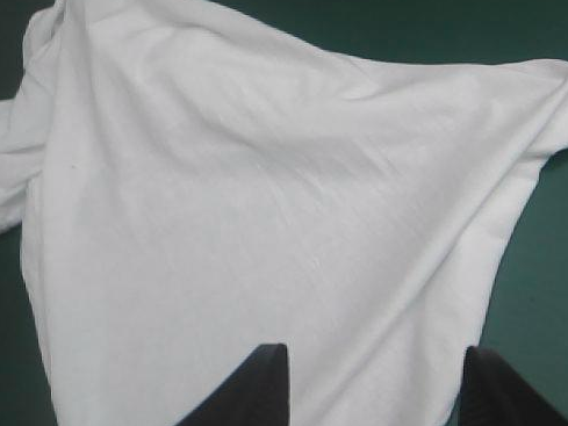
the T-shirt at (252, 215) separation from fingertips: 31 cm
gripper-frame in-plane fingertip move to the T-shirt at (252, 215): left 9 cm, down 6 cm
